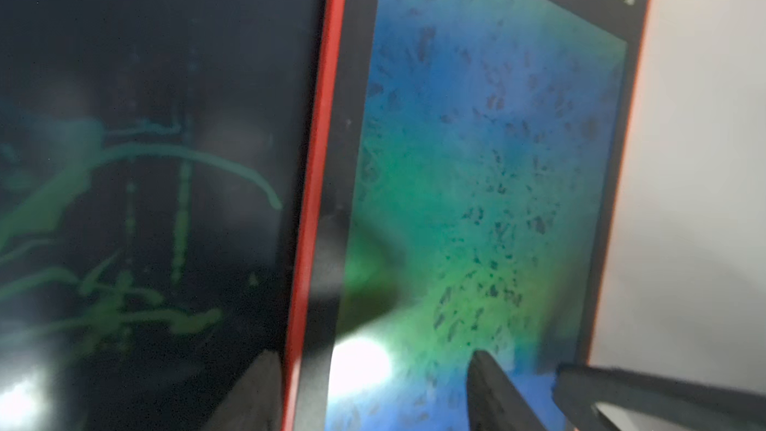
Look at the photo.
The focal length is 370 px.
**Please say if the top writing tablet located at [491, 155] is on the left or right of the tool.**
right

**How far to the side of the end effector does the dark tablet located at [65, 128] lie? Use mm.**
left by 59 millimetres

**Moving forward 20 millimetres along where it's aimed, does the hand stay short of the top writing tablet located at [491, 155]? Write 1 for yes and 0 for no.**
1

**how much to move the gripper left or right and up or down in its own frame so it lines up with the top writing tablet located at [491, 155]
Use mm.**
right by 38 millimetres, up by 40 millimetres

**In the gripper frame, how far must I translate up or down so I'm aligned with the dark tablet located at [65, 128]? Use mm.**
up by 62 millimetres

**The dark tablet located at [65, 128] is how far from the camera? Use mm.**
71 millimetres

